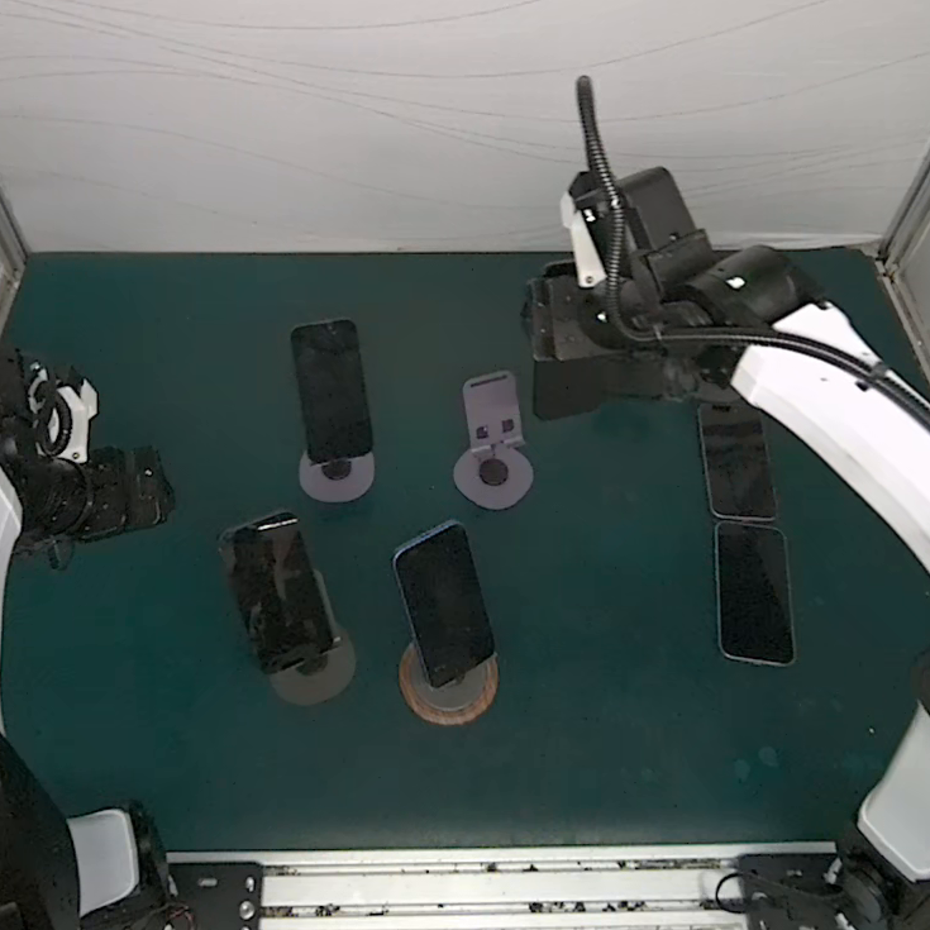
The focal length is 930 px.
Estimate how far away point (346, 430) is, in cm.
97.3
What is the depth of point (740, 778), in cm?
82.7
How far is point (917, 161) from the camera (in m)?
1.185
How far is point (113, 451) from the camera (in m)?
0.733
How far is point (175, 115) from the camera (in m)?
1.100
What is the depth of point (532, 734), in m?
0.860
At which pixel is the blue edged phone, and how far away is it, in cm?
(438, 585), 78.4 cm
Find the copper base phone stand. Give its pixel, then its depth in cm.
(463, 699), 86.3 cm
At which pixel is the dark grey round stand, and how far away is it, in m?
(322, 680), 0.879 m
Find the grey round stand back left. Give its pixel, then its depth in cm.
(348, 481), 102.4 cm
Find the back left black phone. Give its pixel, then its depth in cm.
(333, 397), 96.0 cm
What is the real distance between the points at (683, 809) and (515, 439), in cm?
37.5
